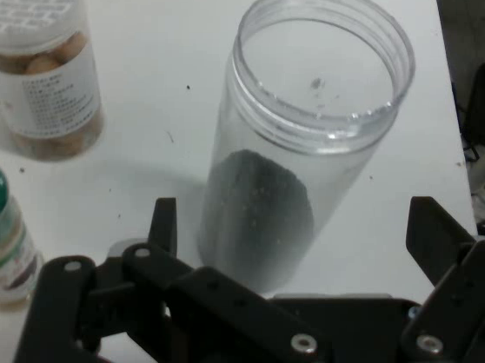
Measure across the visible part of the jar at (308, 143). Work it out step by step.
Real size ≈ 5.8 cm
Endpoints: (221, 104), (361, 167)
Apparent size = √((361 − 221)² + (167 − 104)²) = 154 px
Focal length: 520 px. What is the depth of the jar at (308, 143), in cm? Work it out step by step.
Distance from the camera = focal length × real size ÷ apparent size = 520 × 5.8 ÷ 154 = 19.6 cm
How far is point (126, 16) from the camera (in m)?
0.420
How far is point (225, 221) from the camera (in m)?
0.252
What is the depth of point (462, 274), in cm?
11.9
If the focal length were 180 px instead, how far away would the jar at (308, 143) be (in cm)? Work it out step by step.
Distance from the camera = focal length × real size ÷ apparent size = 180 × 5.8 ÷ 154 = 6.8 cm
